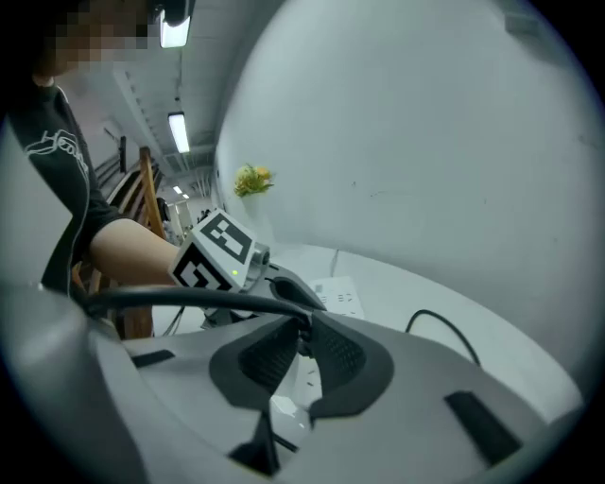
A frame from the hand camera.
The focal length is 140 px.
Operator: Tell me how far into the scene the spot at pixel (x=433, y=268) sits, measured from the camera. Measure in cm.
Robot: 27.1 cm
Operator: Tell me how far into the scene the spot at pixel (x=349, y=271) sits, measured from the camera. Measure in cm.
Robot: 35.3 cm
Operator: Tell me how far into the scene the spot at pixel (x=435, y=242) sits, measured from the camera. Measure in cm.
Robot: 25.8 cm
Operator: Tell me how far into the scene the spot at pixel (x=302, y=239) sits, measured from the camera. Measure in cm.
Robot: 69.7 cm
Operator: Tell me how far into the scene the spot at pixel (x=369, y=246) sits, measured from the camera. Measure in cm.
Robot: 41.0 cm
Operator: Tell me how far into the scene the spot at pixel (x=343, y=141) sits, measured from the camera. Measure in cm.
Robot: 36.8 cm
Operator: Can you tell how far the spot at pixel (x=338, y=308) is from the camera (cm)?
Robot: 21.0 cm
